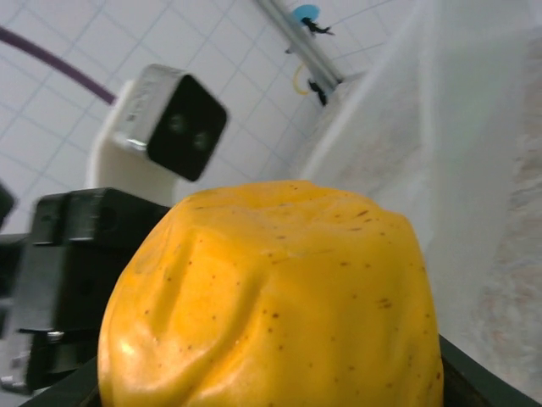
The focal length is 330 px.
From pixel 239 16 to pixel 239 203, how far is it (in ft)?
2.37

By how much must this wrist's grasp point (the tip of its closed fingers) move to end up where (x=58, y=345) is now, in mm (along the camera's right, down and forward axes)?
(-71, 10, 9)

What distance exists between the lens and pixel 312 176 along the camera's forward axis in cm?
65.3

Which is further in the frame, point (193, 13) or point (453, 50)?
point (193, 13)

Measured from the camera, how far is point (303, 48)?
0.76 meters

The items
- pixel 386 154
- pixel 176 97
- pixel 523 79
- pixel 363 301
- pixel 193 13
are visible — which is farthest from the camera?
pixel 193 13

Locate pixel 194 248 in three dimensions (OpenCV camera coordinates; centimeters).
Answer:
(-1.6, 0.9, 6.6)

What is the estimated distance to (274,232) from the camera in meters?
0.07

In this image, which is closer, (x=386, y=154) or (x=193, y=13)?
(x=386, y=154)

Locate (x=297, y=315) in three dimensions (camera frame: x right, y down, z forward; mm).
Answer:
(4, 19, 56)

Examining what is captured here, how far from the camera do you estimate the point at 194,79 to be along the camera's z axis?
0.468 ft

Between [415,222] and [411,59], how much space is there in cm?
36.7

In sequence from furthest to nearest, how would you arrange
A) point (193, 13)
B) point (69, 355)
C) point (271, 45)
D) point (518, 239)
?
1. point (271, 45)
2. point (193, 13)
3. point (518, 239)
4. point (69, 355)

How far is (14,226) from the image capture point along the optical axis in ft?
1.76

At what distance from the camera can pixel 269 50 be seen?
73.7 centimetres

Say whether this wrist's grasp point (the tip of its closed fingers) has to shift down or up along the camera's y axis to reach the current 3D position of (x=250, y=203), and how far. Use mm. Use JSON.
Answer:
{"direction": "up", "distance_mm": 35}

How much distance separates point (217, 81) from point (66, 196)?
625 mm

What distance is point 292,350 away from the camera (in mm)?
54

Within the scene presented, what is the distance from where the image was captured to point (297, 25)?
730 millimetres

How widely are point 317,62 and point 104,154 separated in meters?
0.73

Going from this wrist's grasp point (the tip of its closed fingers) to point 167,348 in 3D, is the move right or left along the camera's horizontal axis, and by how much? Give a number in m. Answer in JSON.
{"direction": "left", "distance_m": 0.021}

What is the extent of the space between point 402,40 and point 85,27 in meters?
0.57

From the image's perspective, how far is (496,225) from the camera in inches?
14.04

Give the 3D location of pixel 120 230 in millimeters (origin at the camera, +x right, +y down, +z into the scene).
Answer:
(-54, 9, 115)

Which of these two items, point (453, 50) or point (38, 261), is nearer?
point (38, 261)

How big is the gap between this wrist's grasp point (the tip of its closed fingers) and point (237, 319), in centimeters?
4.2

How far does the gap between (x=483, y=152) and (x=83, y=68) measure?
2.059 ft
